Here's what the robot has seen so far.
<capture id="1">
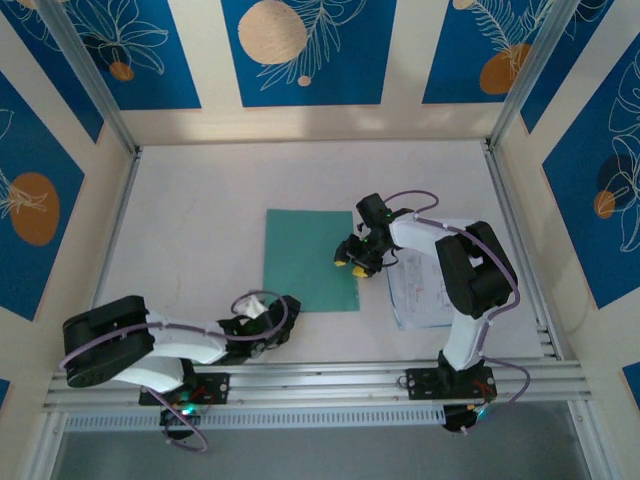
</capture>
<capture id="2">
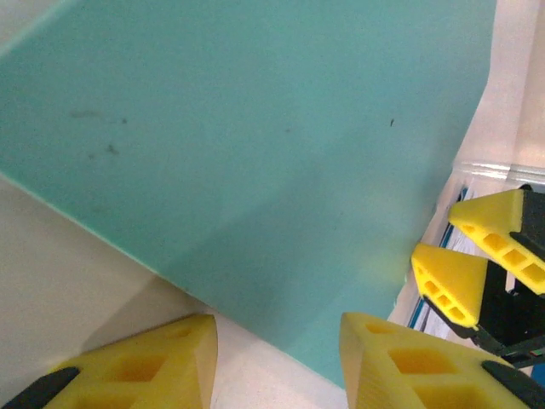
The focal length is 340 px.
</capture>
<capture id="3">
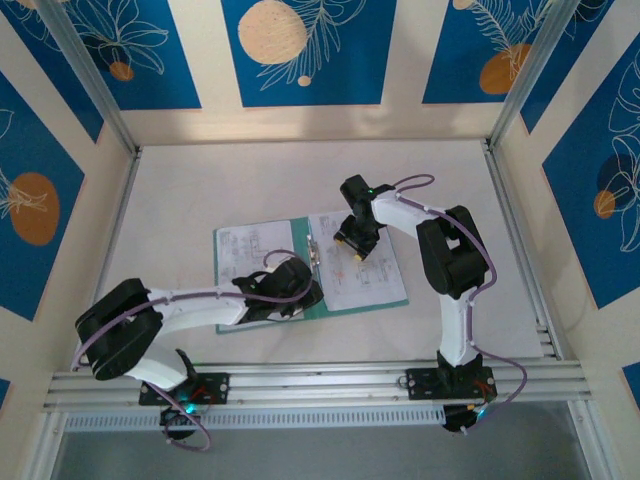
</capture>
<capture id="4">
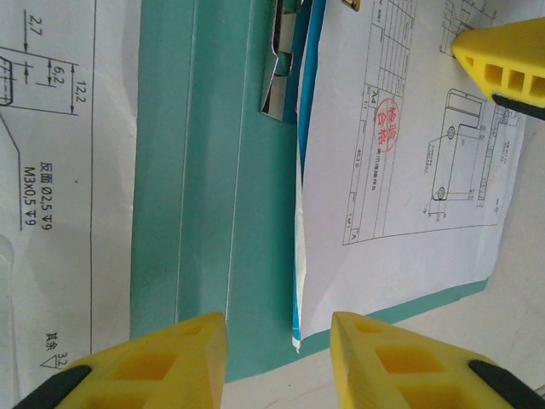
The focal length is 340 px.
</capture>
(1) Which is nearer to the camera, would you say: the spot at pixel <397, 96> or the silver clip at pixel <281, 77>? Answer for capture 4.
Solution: silver clip at pixel <281, 77>
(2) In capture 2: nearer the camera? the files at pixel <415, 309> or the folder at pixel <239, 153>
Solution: folder
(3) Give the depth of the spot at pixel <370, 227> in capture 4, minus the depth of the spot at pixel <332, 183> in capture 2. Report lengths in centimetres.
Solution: 4
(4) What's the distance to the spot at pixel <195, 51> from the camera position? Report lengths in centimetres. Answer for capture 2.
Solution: 7
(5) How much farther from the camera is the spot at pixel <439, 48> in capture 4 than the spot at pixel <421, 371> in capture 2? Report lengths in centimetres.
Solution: 10
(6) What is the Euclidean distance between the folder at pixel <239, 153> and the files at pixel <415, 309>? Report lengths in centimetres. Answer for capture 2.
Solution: 28
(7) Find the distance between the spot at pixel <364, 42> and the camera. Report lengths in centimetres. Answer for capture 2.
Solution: 12
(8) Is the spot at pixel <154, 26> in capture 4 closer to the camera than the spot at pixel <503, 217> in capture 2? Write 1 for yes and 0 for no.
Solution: 1
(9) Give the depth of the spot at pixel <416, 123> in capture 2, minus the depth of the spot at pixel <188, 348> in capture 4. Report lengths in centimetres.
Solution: 12
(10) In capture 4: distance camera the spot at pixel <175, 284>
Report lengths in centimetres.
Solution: 11
